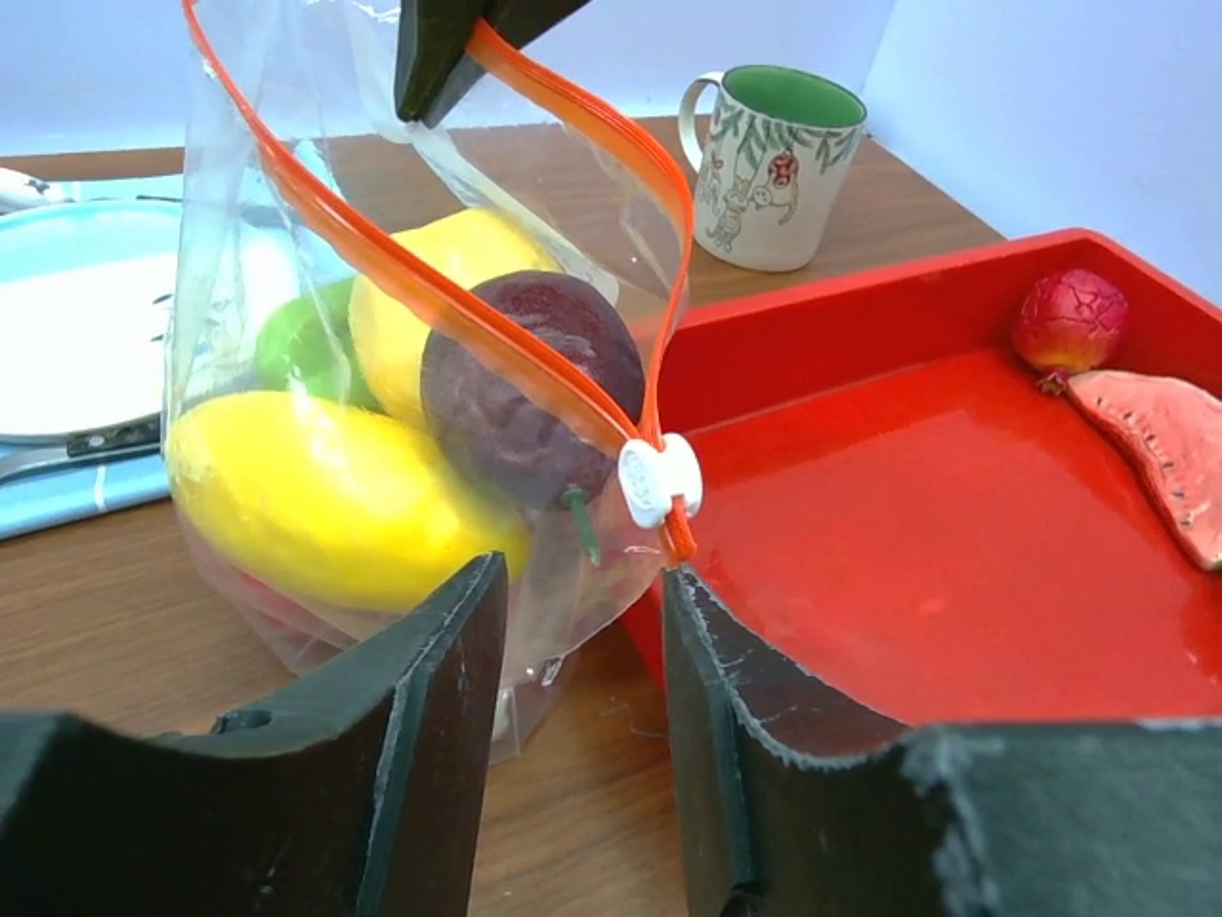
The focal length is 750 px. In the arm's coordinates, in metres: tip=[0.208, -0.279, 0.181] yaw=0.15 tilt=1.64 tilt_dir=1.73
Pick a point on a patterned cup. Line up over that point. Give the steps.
Patterned cup: pixel (787, 128)
Where the gripper would land: (535, 862)
Gap right in the picture ≈ 0.124 m
Gap up in the picture ≈ 0.398 m
Picture right, in the arm's axes = (cos(yaw), sin(yaw)) = (cos(0.15), sin(0.15)) = (0.989, 0.149)
Picture up, in the arm's axes = (-sin(yaw), cos(yaw)) = (-0.149, 0.989)
Move = gap right · picture right + gap up · picture up = 0.124 · (0.989, 0.149) + 0.398 · (-0.149, 0.989) = (0.063, 0.412) m
New position = tip + move = (0.208, -0.279) + (0.063, 0.412) = (0.271, 0.133) m
Length of the move = √(0.063² + 0.412²) = 0.417 m
Lined up already (within 0.02 m)? 0.417 ≥ 0.02, so no
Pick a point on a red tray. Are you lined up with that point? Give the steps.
Red tray: pixel (919, 524)
Where the gripper would land: (535, 862)
Gap right in the picture ≈ 0.192 m
Gap up in the picture ≈ 0.170 m
Picture right, in the arm's axes = (cos(yaw), sin(yaw)) = (cos(0.15), sin(0.15)) = (0.989, 0.149)
Picture up, in the arm's axes = (-sin(yaw), cos(yaw)) = (-0.149, 0.989)
Move = gap right · picture right + gap up · picture up = 0.192 · (0.989, 0.149) + 0.170 · (-0.149, 0.989) = (0.165, 0.197) m
New position = tip + move = (0.208, -0.279) + (0.165, 0.197) = (0.373, -0.082) m
Length of the move = √(0.165² + 0.197²) = 0.257 m
Lined up (within 0.02 m)? 0.257 ≥ 0.02, so no
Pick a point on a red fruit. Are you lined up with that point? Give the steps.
Red fruit: pixel (1072, 323)
Where the gripper would land: (535, 862)
Gap right in the picture ≈ 0.312 m
Gap up in the picture ≈ 0.303 m
Picture right, in the arm's axes = (cos(yaw), sin(yaw)) = (cos(0.15), sin(0.15)) = (0.989, 0.149)
Picture up, in the arm's axes = (-sin(yaw), cos(yaw)) = (-0.149, 0.989)
Move = gap right · picture right + gap up · picture up = 0.312 · (0.989, 0.149) + 0.303 · (-0.149, 0.989) = (0.263, 0.346) m
New position = tip + move = (0.208, -0.279) + (0.263, 0.346) = (0.471, 0.067) m
Length of the move = √(0.263² + 0.346²) = 0.435 m
Lined up (within 0.02 m)? 0.435 ≥ 0.02, so no
